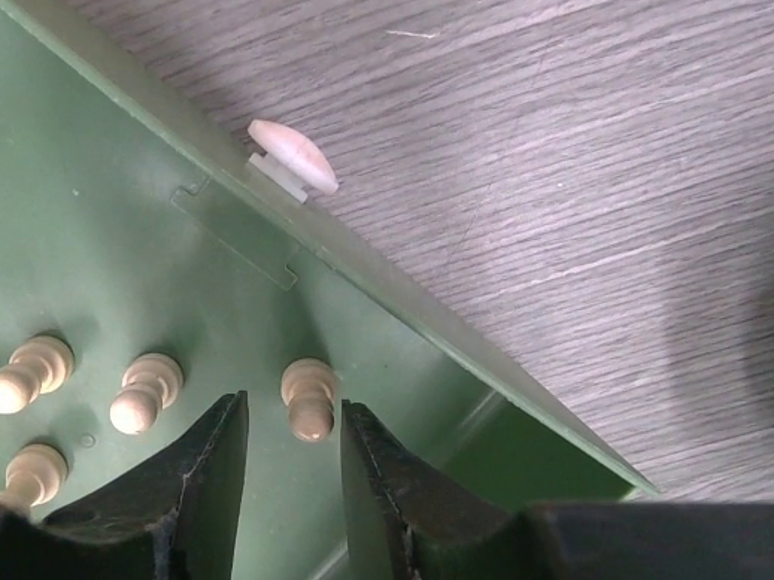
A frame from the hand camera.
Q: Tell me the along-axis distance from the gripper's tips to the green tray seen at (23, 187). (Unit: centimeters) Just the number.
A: 4.6
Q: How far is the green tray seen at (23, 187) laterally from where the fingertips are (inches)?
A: 2.8 to the left
